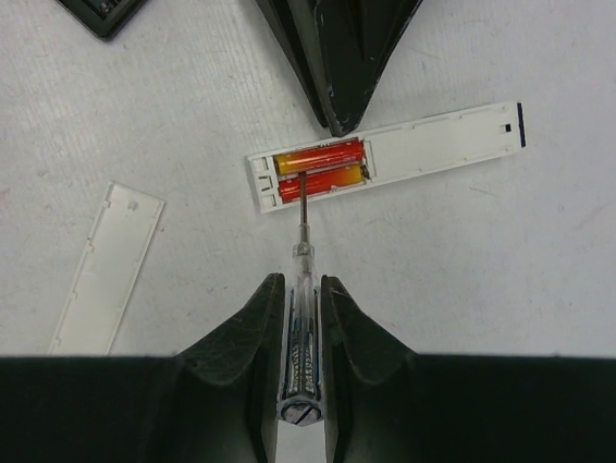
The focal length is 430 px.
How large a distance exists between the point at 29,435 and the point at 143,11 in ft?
0.726

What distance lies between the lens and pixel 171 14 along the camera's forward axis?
0.208 m

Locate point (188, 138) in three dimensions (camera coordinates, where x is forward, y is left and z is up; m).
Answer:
(0.221, 0.061, 0.048)

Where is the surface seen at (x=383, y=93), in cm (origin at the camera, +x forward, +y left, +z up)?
(23.6, -4.2, 7.6)

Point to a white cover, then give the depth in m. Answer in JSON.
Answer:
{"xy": [106, 267], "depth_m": 0.223}

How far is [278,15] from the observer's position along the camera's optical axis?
0.190m

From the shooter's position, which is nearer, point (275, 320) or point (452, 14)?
point (275, 320)

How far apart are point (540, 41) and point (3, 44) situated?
28.3cm

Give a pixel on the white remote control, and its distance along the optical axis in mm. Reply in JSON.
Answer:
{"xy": [443, 147], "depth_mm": 248}

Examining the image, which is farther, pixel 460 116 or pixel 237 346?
pixel 460 116

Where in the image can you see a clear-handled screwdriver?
[303,258]

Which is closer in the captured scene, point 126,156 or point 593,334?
point 126,156

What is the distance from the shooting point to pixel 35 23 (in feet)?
0.650

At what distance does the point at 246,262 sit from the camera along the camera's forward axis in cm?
23.9

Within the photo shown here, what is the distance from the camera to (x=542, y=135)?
260 mm

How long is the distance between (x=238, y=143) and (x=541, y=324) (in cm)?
23.0

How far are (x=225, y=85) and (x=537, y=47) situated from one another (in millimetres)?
182

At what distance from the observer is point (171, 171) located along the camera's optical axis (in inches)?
8.75

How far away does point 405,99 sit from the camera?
239mm

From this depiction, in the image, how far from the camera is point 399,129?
0.240m
